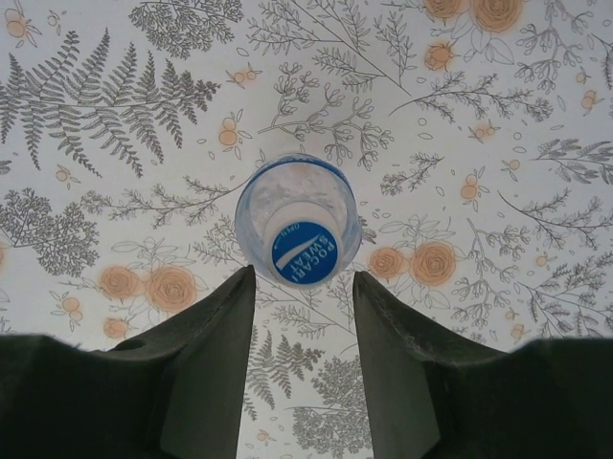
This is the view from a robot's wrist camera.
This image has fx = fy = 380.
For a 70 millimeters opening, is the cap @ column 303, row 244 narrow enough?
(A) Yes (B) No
(A) Yes
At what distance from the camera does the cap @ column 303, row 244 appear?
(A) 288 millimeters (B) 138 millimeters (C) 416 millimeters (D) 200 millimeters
(B) 138 millimeters
